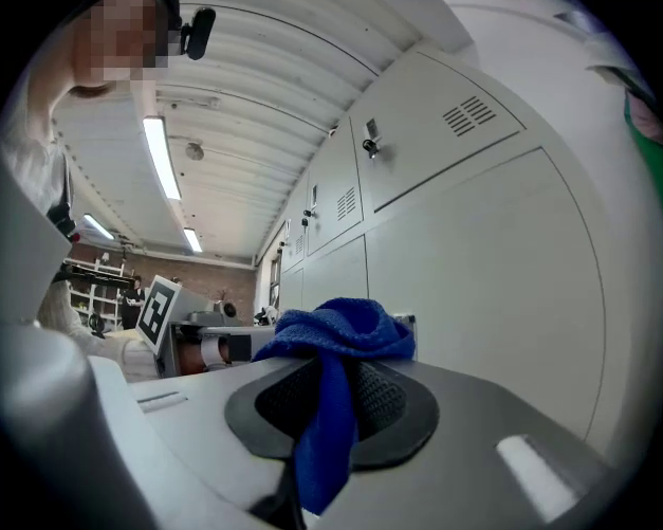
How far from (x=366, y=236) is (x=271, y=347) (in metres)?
0.250

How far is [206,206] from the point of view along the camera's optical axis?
87.64 inches

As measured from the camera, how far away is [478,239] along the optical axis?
0.136 m

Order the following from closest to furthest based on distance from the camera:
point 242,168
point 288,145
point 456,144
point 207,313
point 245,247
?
1. point 207,313
2. point 456,144
3. point 288,145
4. point 242,168
5. point 245,247

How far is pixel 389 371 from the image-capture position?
6.8cm

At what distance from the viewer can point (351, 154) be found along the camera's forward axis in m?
0.372

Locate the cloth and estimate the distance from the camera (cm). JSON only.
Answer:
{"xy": [332, 344], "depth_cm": 8.6}

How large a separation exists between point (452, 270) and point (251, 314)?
5.190m

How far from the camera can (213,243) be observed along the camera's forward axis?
11.620ft

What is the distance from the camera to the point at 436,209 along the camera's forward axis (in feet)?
0.596

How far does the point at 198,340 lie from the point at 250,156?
2108mm

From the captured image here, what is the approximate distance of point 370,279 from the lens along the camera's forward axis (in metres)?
0.269

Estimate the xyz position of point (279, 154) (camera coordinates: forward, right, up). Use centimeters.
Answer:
(157.2, -59.5, 126.0)

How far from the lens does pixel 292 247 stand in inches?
26.22

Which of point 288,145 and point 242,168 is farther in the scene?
point 242,168

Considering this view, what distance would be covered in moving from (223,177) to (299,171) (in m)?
1.038

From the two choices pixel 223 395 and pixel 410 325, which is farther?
pixel 410 325

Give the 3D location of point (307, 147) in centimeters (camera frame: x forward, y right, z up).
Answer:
(151.0, -26.9, 128.7)
